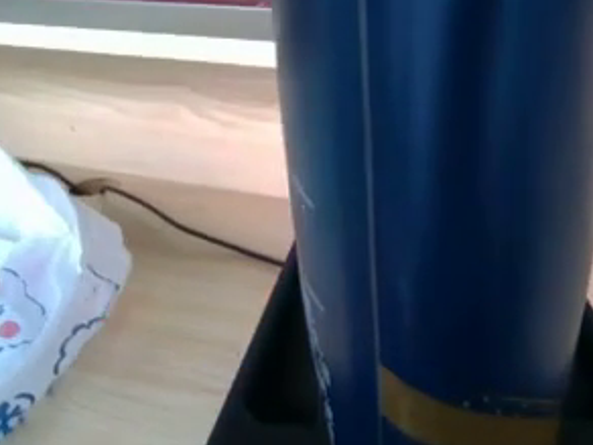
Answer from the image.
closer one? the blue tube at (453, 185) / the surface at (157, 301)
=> The blue tube at (453, 185)
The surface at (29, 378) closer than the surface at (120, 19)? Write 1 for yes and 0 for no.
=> 1
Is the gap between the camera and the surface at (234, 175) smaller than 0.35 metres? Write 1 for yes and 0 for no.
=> 0
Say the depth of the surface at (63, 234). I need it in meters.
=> 0.415 metres
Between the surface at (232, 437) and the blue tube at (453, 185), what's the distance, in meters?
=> 0.041 metres
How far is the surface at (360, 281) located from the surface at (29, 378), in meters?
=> 0.348 metres
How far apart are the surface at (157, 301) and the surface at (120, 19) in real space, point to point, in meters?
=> 0.270 metres
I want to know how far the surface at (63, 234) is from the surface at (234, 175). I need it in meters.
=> 0.273 metres
